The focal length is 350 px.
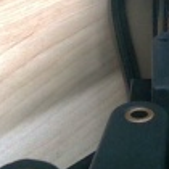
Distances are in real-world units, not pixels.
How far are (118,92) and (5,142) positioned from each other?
0.213 feet

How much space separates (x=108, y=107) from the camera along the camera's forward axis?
0.203 meters

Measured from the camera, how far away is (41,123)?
0.200 metres

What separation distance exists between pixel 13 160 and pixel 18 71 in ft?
0.161

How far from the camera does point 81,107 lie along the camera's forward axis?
0.203 metres

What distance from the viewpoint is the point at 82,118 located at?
201 millimetres

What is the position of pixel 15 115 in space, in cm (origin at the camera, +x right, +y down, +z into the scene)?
(-3.6, 1.6, 20.2)

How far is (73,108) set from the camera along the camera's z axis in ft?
0.667

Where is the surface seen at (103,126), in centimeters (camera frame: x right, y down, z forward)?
(1.2, 2.3, 19.9)

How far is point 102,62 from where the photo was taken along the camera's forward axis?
214 millimetres

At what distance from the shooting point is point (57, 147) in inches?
7.68

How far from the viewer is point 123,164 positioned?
62mm

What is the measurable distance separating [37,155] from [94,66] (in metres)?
0.058

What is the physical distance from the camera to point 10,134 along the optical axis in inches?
7.79

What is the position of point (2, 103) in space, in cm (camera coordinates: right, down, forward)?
(-4.3, 1.0, 20.4)
